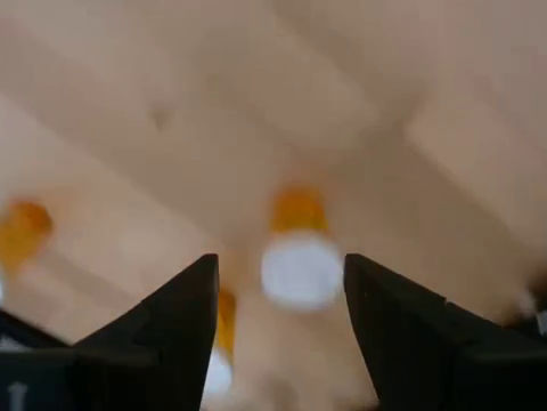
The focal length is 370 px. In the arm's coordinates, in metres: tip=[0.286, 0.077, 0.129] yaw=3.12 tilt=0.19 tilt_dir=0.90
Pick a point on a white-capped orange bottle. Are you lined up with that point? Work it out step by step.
White-capped orange bottle: at (301, 268)
Spot straight below the gripper: (301, 130)
Gap right in the picture ≈ 0.004 m
Gap up in the picture ≈ -0.053 m
Picture right, in the arm's axes = (cos(yaw), sin(yaw)) = (cos(3.12), sin(3.12)) = (-1.000, 0.022)
Picture up, in the arm's axes = (-sin(yaw), cos(yaw)) = (-0.022, -1.000)
Move = gap right · picture right + gap up · picture up = 0.004 · (-1.000, 0.022) + (-0.053) · (-0.022, -1.000) = (-0.003, 0.053) m
Target = tip + move = (0.286, 0.077) + (-0.003, 0.053) = (0.283, 0.130) m
Length of the move = √((-0.003)² + 0.053²) = 0.053 m
Lined up (within 0.02 m)? 0.053 ≥ 0.02, so no
